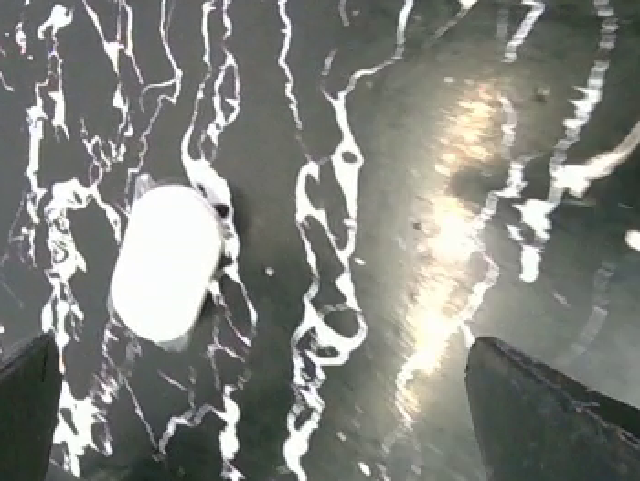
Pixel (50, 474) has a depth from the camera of 381 mm.
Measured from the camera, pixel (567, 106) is 221 mm away.
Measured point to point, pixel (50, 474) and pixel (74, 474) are 24 mm apart.
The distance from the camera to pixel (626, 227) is 220 mm.
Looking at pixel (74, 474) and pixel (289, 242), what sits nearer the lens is pixel (289, 242).
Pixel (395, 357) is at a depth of 264 mm.
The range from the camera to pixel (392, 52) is 242 mm.
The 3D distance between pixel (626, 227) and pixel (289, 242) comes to 117 mm.
